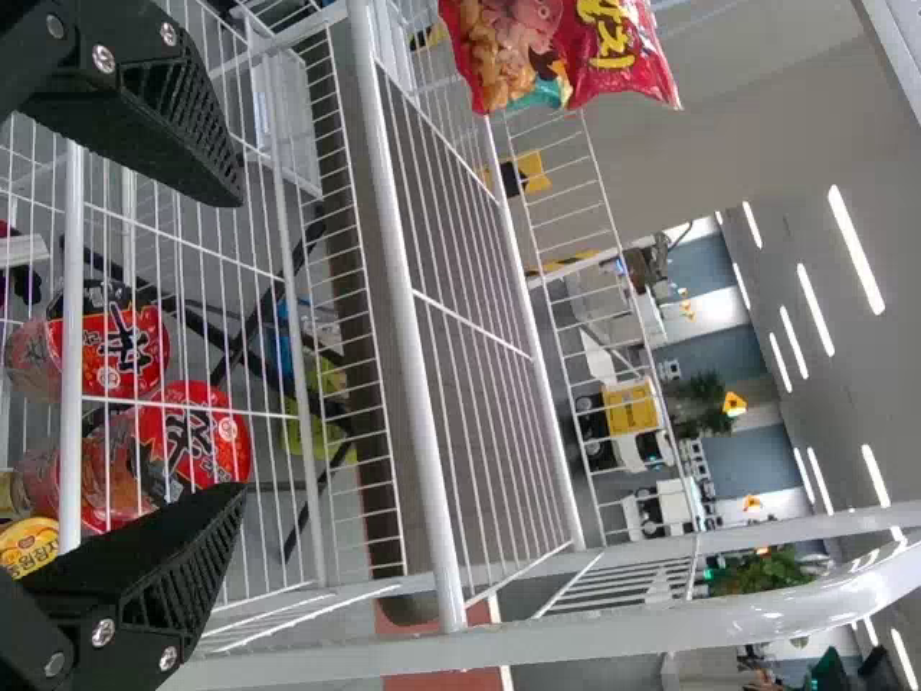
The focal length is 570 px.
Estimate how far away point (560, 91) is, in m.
0.515
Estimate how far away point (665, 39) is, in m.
1.472
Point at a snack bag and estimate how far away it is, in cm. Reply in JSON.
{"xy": [593, 46], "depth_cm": 49.9}
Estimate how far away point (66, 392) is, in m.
0.400
